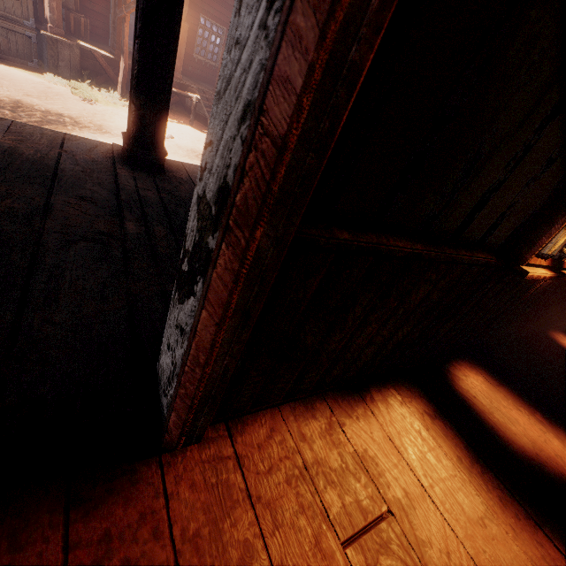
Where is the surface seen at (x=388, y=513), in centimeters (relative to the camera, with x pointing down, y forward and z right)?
(86, 106, 40)

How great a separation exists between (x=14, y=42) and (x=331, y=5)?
11.6m

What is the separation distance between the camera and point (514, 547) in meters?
1.13

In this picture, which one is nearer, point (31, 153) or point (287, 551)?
point (287, 551)

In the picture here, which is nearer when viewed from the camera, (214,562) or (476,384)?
(214,562)

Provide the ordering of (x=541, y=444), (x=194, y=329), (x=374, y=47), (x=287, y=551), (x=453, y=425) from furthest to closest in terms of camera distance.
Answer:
(x=541, y=444)
(x=453, y=425)
(x=287, y=551)
(x=194, y=329)
(x=374, y=47)

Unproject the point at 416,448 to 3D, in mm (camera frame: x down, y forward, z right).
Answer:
(784, 1339, 630)

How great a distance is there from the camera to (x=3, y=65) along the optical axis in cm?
719

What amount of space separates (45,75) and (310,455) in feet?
36.6

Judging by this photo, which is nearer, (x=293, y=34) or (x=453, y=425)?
(x=293, y=34)

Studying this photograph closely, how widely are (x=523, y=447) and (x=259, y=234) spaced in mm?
2077

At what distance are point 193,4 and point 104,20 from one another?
12.3 ft

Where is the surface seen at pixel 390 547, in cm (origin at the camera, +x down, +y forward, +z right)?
(91, 97, 37)

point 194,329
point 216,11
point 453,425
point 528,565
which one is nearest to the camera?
point 194,329

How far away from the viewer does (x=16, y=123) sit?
2.48m

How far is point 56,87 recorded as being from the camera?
7.32 metres

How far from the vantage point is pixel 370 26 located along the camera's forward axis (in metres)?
0.38

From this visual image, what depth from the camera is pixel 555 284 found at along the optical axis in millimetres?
2125

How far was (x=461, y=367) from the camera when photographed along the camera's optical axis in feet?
6.74

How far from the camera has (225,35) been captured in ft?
43.9

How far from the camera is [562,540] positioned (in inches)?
48.9

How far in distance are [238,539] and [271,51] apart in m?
1.18

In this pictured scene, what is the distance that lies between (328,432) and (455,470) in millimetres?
654
